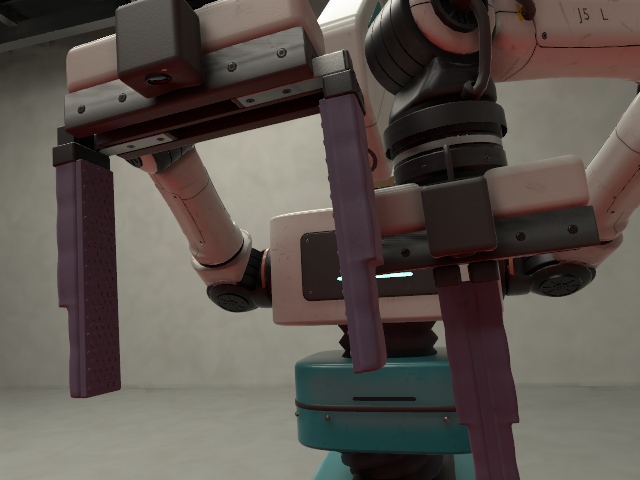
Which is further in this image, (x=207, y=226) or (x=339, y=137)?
(x=207, y=226)

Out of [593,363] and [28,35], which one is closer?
[593,363]

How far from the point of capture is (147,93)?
0.21 m

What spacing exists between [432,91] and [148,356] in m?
6.84

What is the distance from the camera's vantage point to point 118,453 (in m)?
3.44

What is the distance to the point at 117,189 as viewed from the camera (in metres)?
6.86

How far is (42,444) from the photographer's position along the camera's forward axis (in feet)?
12.45

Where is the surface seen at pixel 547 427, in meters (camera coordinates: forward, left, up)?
(3.538, -1.780, -1.467)

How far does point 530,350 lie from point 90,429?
4.66 meters

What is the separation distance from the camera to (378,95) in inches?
24.50

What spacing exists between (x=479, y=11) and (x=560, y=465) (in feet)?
10.62

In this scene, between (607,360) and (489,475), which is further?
(607,360)

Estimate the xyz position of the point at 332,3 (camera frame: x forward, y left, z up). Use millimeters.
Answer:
(660, -18, 345)

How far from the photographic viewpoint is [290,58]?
197mm

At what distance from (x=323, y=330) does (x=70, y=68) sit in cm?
569.7

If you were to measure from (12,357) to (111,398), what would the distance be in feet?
8.09

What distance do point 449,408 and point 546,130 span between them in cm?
565.5

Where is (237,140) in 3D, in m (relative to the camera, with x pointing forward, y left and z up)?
(6.438, 1.174, 1.416)

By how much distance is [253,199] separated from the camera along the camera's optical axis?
6.26 m

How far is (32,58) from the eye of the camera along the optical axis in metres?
7.62

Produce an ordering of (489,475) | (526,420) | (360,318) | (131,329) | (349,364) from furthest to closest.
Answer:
(131,329) → (526,420) → (349,364) → (489,475) → (360,318)

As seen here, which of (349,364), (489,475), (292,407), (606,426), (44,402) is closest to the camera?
(489,475)

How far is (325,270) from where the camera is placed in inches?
24.54
